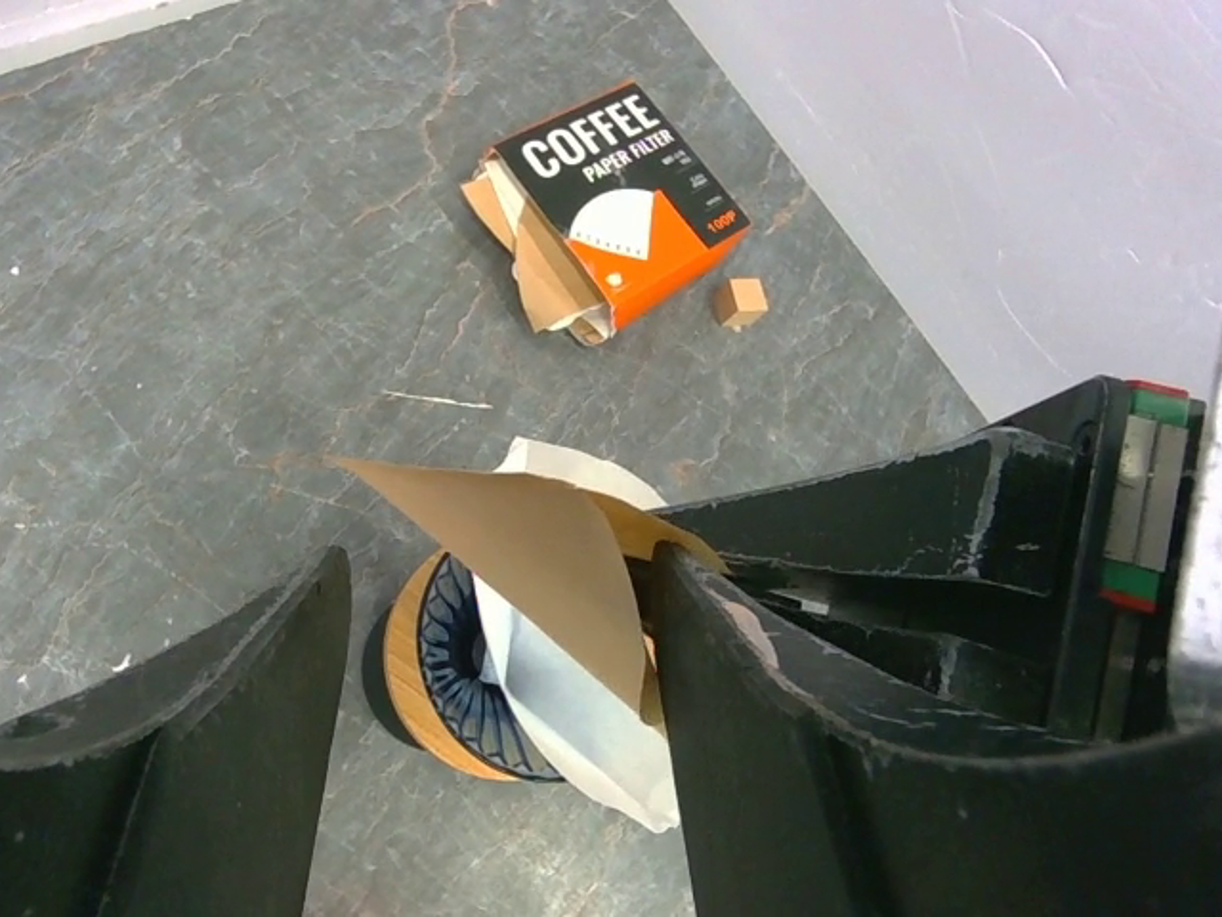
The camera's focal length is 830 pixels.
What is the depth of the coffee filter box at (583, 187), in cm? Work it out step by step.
Real span ≈ 13.9 cm
Edges: (541, 124), (659, 302)
Span in pixels = √((659 − 541)² + (302 − 124)²) = 214 px
Distance = focal length × real span ÷ span in pixels = 830 × 13.9 ÷ 214 = 53.9 cm
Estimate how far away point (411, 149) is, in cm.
56.5
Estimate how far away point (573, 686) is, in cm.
23.8
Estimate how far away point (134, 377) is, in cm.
46.8
